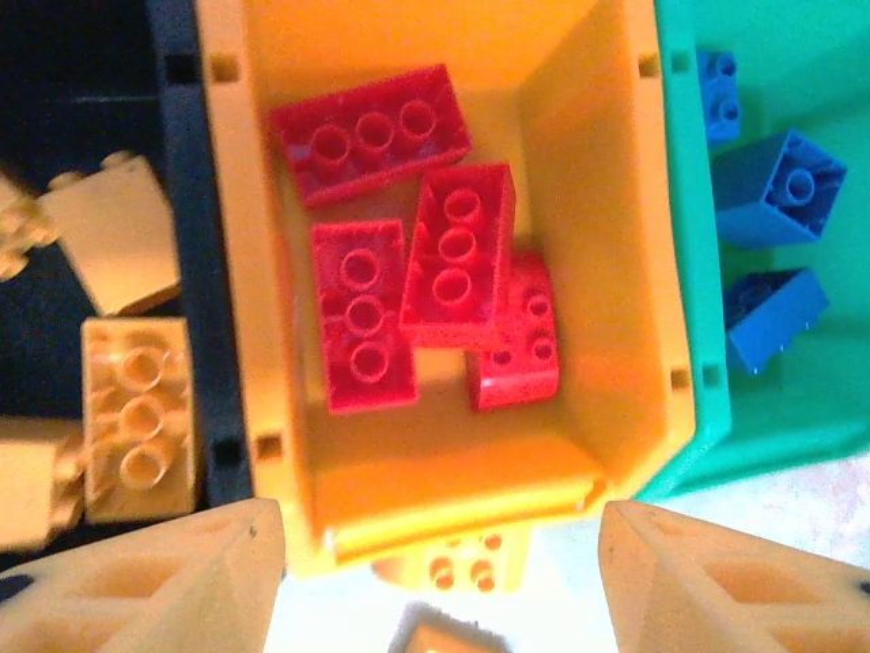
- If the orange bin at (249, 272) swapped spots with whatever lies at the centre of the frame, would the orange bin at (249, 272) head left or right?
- right
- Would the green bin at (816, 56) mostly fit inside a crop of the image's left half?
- no
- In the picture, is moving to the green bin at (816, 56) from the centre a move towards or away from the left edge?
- away from
